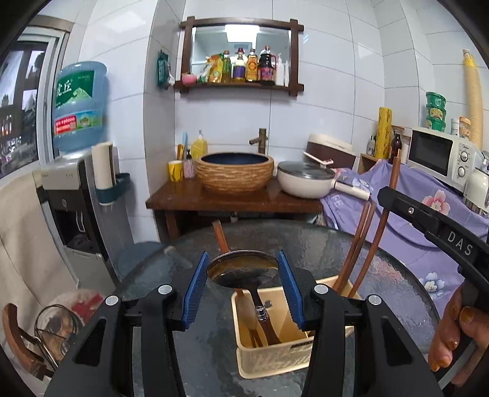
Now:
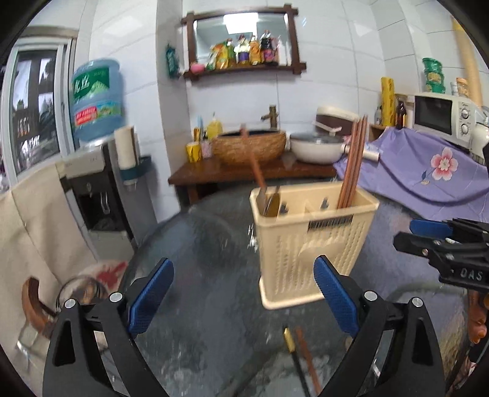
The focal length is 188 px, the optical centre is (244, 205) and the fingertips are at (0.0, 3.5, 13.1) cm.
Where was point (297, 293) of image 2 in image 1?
[274, 367]
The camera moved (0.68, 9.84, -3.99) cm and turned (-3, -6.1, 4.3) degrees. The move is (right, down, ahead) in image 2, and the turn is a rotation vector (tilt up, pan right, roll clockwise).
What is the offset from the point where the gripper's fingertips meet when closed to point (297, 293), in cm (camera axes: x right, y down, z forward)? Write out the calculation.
Match in image 1: (274, 367)
Lens distortion: too large to triangulate
Depth ≈ 23.4 cm
Right of the camera ≈ 7.4 cm
Down from the camera ≈ 12.3 cm
Offset = (right, down, depth) - fingertips = (7.4, 12.3, 23.4) - (0.0, 3.5, 13.1) = (7.4, 8.8, 10.3) cm
Between the fingers? no
